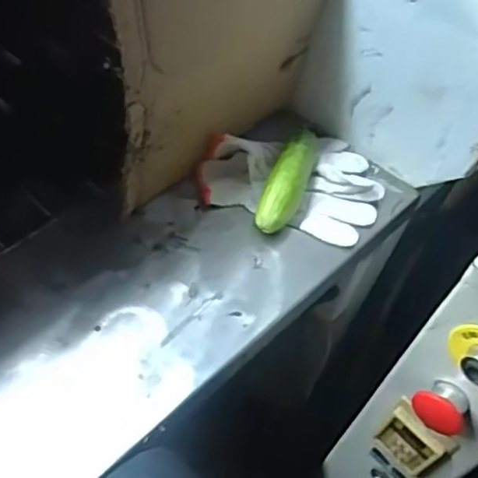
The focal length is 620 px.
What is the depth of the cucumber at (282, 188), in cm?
64.6
